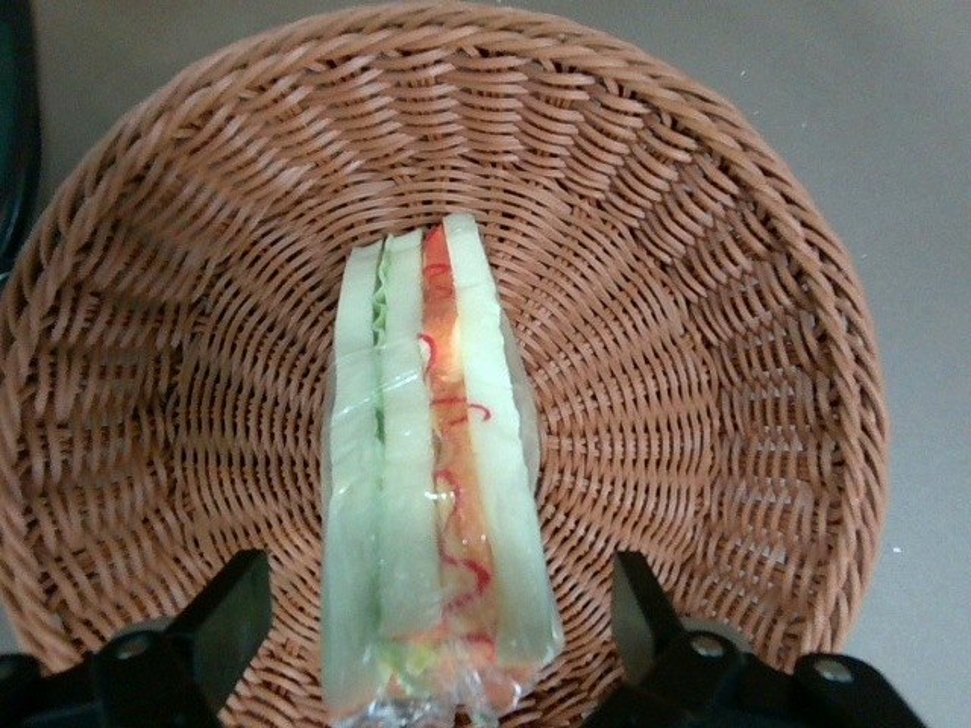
the basket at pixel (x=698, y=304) vertical misalignment, end effector frame (inches; positive means down)	-2.6
lens-to-sandwich distance (inches)	5.6
tool-frame up/down offset to the sandwich (inches; positive means down)	-1.4
the basket z distance from camera (inches)	8.9
end effector lateral offset to the basket (inches; count left as positive)	-3.7
